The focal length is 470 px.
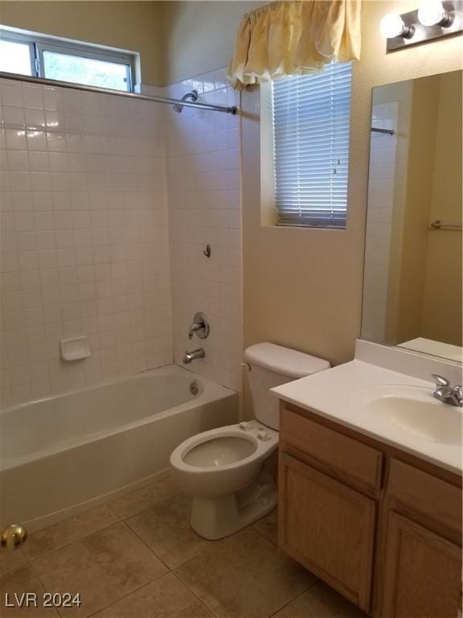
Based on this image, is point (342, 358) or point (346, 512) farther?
point (342, 358)

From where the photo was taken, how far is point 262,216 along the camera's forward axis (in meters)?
2.41

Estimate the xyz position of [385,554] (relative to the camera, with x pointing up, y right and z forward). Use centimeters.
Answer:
(-77, 49, 149)

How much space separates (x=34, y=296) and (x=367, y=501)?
6.59ft

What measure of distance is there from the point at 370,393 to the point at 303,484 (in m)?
0.41

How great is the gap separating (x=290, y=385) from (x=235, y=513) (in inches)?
33.3

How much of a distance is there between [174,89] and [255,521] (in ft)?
8.02

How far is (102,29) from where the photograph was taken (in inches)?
104

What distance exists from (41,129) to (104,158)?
0.37m

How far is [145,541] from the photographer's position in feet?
6.98

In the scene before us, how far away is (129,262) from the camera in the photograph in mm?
2951

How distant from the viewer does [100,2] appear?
259 cm

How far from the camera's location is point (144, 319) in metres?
3.09

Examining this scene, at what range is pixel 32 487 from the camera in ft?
7.12

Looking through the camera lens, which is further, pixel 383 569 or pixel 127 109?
pixel 127 109

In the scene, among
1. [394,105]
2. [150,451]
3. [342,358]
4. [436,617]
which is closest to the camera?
[436,617]

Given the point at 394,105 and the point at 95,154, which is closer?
the point at 394,105

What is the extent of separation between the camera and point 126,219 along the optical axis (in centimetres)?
290

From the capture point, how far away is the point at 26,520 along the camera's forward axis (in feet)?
7.14

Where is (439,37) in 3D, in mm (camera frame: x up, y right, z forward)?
(899, 689, 1564)

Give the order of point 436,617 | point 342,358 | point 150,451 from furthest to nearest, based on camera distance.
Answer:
point 150,451 → point 342,358 → point 436,617

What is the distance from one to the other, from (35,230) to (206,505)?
168 cm

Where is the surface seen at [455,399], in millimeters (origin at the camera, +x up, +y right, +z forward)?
(-301, 745, 1570)
